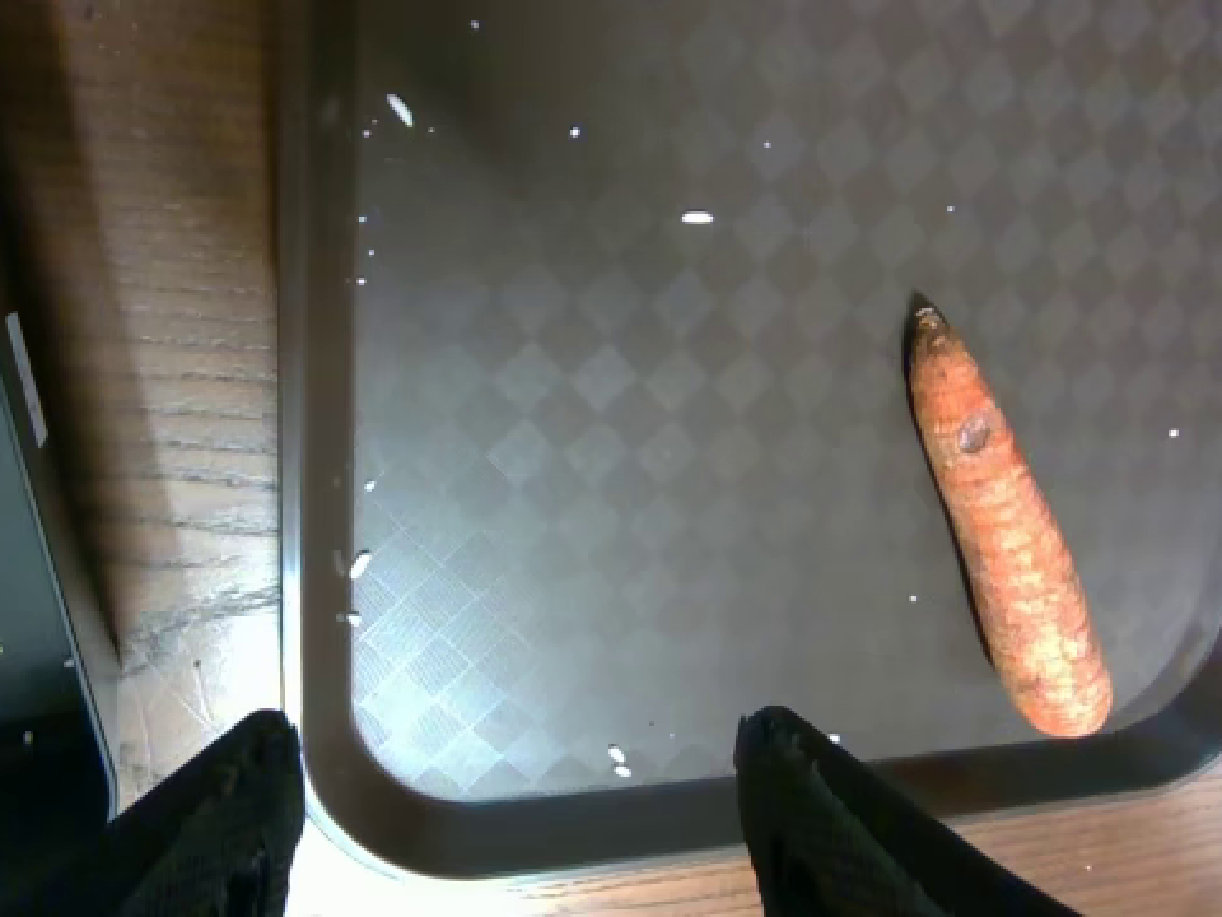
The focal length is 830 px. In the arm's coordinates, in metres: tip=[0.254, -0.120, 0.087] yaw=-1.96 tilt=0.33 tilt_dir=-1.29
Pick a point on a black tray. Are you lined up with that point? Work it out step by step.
Black tray: pixel (599, 441)
Spot straight below the gripper: (398, 502)
Gap right in the picture ~ 0.047 m
Gap up in the picture ~ 0.012 m
Picture right, in the arm's axes = (cos(yaw), sin(yaw)) = (cos(-1.96), sin(-1.96)) = (-0.379, -0.925)
Picture up, in the arm's axes = (-sin(yaw), cos(yaw)) = (0.925, -0.379)
Move = gap right * picture right + gap up * picture up = 0.047 * (-0.379, -0.925) + 0.012 * (0.925, -0.379) = (-0.007, -0.048) m
New position = tip + move = (0.254, -0.120) + (-0.007, -0.048) = (0.247, -0.168) m
Length of the move = sqrt((-0.007)**2 + (-0.048)**2) = 0.049 m
Lined up (within 0.02 m)? 0.049 >= 0.02, so no
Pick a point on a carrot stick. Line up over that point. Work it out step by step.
Carrot stick: pixel (1019, 559)
Spot straight below the gripper: (398, 502)
Gap right in the picture ~ 0.154 m
Gap up in the picture ~ -0.019 m
Picture right, in the arm's axes = (cos(yaw), sin(yaw)) = (cos(-1.96), sin(-1.96)) = (-0.379, -0.925)
Picture up, in the arm's axes = (-sin(yaw), cos(yaw)) = (0.925, -0.379)
Move = gap right * picture right + gap up * picture up = 0.154 * (-0.379, -0.925) + (-0.019) * (0.925, -0.379) = (-0.076, -0.135) m
New position = tip + move = (0.254, -0.120) + (-0.076, -0.135) = (0.178, -0.255) m
Length of the move = sqrt((-0.076)**2 + (-0.135)**2) = 0.155 m
Lined up to begin with (within 0.02 m)? 0.155 >= 0.02, so no
